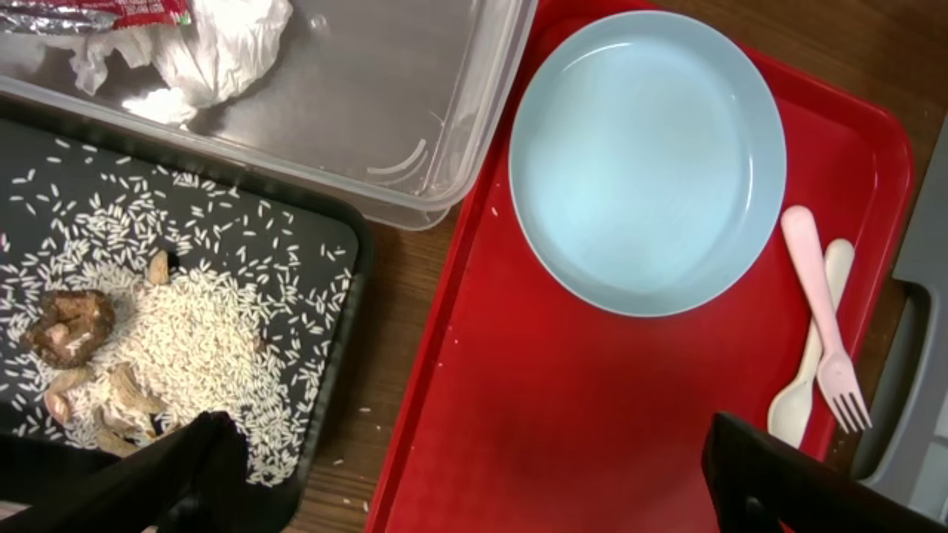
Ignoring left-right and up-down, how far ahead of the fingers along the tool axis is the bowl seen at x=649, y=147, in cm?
24.4 cm
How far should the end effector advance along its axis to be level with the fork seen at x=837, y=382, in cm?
19.3 cm
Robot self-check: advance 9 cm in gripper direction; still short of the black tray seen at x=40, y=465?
Yes
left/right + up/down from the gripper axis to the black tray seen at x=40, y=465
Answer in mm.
233 mm left, then 136 mm down
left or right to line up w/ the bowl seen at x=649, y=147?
Right
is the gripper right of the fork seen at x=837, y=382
No
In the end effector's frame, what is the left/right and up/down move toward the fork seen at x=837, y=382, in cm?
25.2 cm right, then 14.6 cm down
